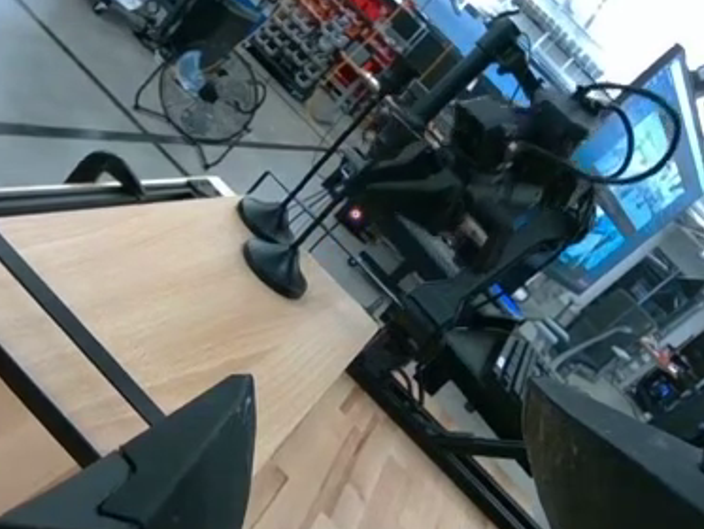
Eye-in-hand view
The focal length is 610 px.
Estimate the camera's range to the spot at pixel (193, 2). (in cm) The depth is 322.2 centimeters.
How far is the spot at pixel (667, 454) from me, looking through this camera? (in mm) Roughly 75 millimeters from the viewpoint.
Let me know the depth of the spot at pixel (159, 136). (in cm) Maybe 282.8 centimeters.
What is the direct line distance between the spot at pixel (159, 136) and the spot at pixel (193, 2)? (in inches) Roughly 34.2 inches in a straight line.
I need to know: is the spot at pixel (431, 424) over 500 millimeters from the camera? yes
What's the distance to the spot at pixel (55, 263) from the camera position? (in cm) Close to 33.4 centimeters.
